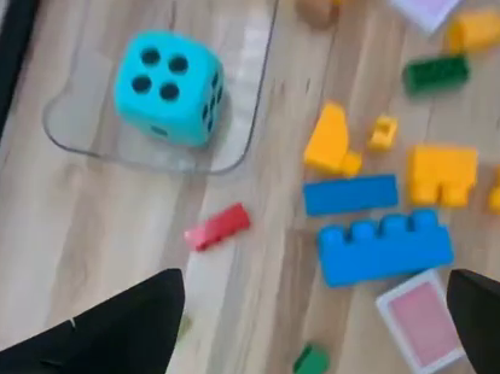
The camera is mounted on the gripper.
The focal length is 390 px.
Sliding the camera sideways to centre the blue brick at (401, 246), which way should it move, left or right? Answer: right
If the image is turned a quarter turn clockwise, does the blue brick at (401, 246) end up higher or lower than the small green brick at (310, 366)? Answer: lower
